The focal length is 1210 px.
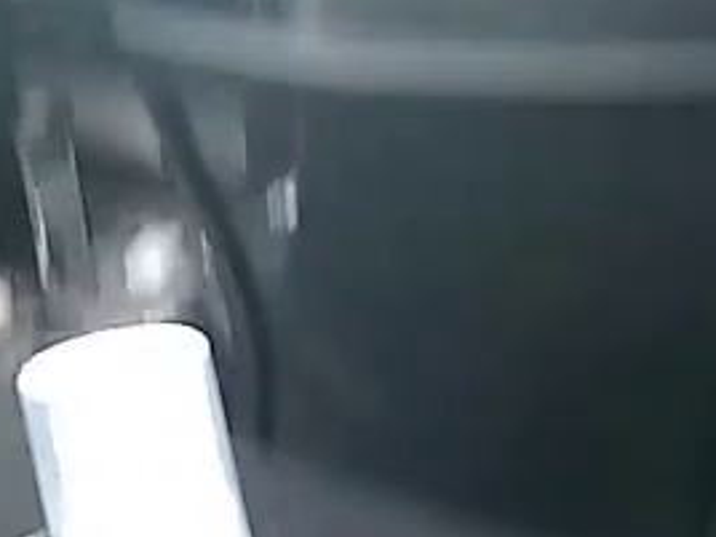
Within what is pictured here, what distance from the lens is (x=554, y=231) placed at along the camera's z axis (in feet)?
2.336

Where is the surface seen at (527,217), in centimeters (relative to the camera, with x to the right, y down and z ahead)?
(9.6, -2.8, 71.3)

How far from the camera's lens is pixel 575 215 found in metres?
0.702

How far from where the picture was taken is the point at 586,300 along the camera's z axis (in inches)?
28.54

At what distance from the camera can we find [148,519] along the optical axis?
122 millimetres

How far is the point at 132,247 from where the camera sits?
258.4 centimetres

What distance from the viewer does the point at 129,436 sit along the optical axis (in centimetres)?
12.1

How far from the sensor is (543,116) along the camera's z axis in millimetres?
680

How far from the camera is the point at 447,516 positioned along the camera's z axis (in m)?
0.593

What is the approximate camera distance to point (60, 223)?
2.516 m
